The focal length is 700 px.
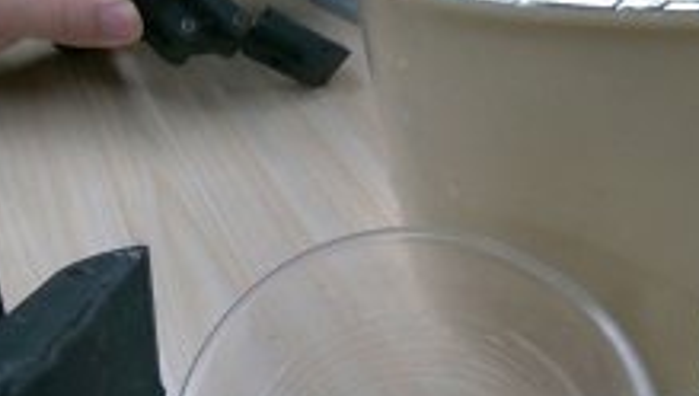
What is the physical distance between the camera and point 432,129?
0.139m

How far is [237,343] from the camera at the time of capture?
0.403ft

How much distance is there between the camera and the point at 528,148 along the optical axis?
129 millimetres

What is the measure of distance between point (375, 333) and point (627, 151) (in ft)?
0.197

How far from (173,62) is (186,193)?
0.050 m

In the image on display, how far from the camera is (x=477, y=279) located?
0.423 feet

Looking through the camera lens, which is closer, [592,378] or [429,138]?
[592,378]

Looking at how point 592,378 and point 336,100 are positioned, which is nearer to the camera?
point 592,378

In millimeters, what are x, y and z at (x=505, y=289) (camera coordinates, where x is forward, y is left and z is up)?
(126, -29, -17)

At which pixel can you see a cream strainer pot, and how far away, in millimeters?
(652,170), 126 millimeters

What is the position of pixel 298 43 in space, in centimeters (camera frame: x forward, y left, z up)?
(27.8, 2.0, 6.1)

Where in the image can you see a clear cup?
(413, 362)

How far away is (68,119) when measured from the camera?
316 mm

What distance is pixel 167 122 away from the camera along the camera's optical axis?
11.99 inches

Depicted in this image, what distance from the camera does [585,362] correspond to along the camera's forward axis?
11.9 cm

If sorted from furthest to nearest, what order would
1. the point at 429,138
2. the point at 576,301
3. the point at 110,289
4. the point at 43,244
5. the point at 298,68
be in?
the point at 298,68
the point at 43,244
the point at 429,138
the point at 576,301
the point at 110,289

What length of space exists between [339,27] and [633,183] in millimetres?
228

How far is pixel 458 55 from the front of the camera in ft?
0.390

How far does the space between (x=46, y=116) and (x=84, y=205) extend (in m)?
0.067
